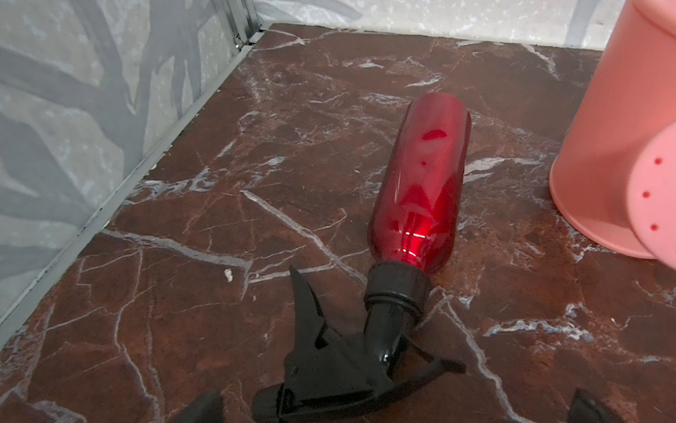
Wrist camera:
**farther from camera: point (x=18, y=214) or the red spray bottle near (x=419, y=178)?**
point (x=18, y=214)

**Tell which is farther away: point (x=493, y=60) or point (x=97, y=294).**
point (x=493, y=60)

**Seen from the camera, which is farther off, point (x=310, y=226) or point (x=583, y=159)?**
point (x=310, y=226)

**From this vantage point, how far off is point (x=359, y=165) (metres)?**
0.258

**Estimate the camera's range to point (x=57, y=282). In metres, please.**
0.234

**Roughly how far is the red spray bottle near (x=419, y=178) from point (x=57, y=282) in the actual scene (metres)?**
0.219

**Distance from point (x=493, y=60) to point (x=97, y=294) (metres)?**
0.351

